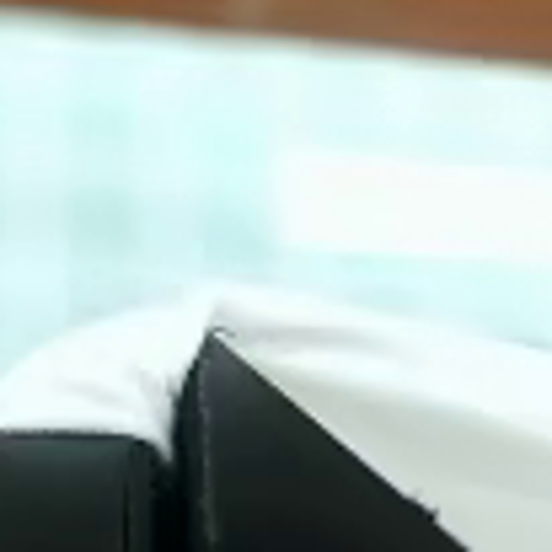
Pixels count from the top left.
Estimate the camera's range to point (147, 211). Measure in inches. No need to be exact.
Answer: About 28 inches.
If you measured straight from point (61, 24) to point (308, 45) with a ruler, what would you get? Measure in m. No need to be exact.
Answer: ~0.16 metres
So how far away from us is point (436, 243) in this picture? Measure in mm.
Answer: Estimated at 753 millimetres.
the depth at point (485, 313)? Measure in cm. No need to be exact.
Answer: Roughly 73 centimetres from the viewpoint.
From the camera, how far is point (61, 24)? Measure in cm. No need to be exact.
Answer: Approximately 77 centimetres.
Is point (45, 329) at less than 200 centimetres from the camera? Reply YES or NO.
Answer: YES
